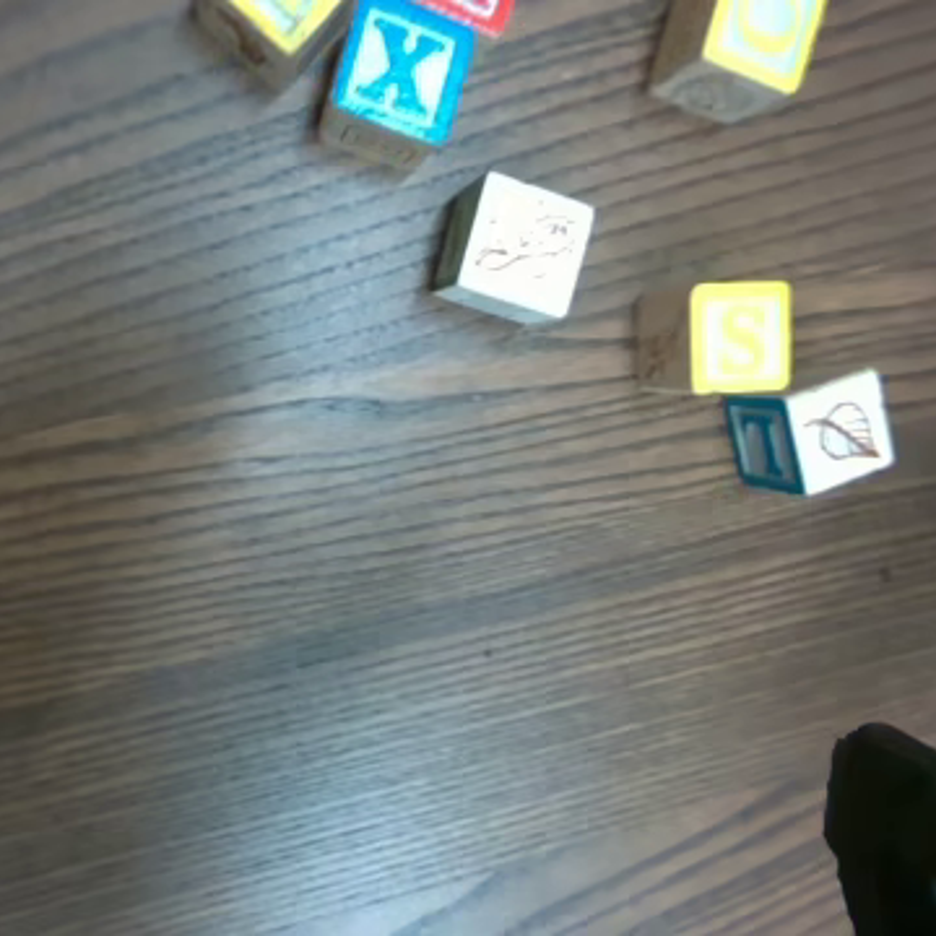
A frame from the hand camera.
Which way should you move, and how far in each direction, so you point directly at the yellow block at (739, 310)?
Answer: right: 0.098 m / up: 0.010 m
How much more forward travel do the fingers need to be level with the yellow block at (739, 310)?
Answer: 0.154 m
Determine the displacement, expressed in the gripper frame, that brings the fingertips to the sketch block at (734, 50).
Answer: right: 0.093 m / up: 0.074 m / forward: 0.177 m
